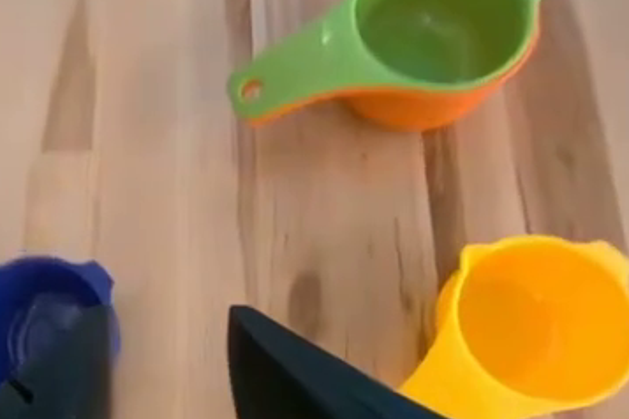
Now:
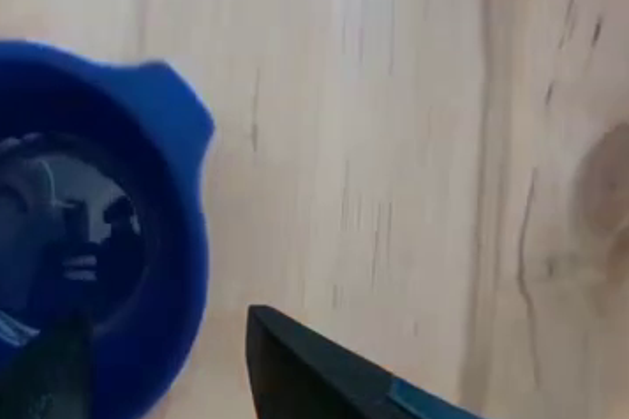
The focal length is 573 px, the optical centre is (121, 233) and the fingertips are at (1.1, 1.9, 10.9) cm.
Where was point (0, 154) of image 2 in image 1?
[37, 299]
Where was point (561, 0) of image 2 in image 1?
[270, 227]
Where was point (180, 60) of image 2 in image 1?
[109, 260]
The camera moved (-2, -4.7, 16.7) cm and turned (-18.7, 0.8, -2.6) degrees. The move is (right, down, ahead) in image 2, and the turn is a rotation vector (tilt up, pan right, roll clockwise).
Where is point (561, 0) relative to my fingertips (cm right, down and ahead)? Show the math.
Match in image 1: (270, 227)
Lens distortion: small
Corrected for the turn = (270, 227) rotated by (18.7, -0.8, 2.6) degrees = (274, 40)
Parallax in x = 274 − 561 = -287 px
Pixels from centre = 274 − 121 = 153 px
Depth = (focal length × move right − pixels from centre × move ahead) ÷ parallax = (573 × (-2) − 153 × 16.7) ÷ (-287) = (-1146 − 2555.1) ÷ (-287) = -3701.1 ÷ (-287) = 12.9 cm
Right of the camera = (x − centre x) × depth ÷ focal length = (561 − 121) × 12.9 ÷ 573 = 9.9 cm
Down from the camera = (y − centre y) × depth ÷ focal length = (0 − 233) × 12.9 ÷ 573 = -5.2 cm
Offset = (right, down, depth) − fingertips = (9.9, -5.2, 12.9) − (1.1, 1.9, 10.9) = (8.8, -7.1, 2.0) cm
Would closing now pinch that exact spot? no
